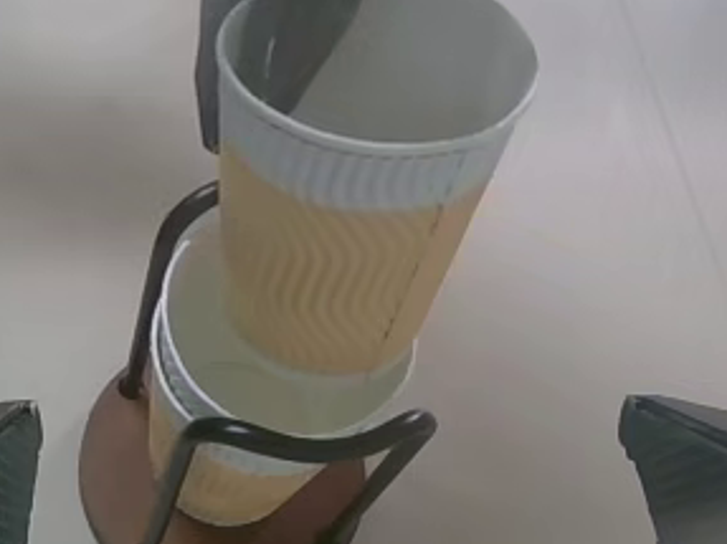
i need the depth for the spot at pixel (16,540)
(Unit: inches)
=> 3.6 in.
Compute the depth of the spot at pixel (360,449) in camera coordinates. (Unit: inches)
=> 9.7 in.
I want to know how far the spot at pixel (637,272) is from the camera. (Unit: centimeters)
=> 46.5 cm.
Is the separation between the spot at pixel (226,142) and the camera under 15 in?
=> Yes.
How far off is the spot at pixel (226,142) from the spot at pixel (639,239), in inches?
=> 12.0 in.
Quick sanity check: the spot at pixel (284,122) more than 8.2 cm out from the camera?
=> Yes.
